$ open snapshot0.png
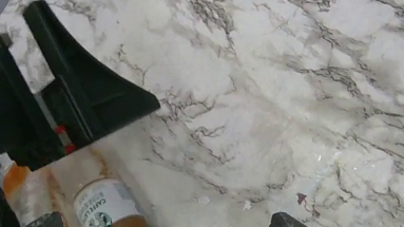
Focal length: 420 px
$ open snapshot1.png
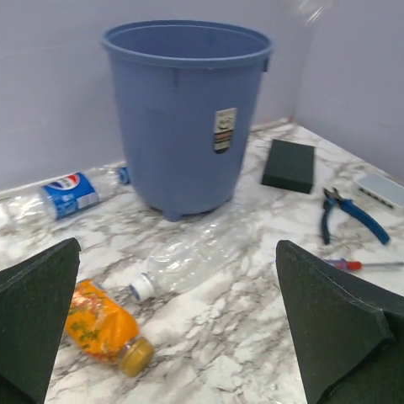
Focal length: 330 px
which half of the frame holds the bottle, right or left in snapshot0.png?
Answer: Left
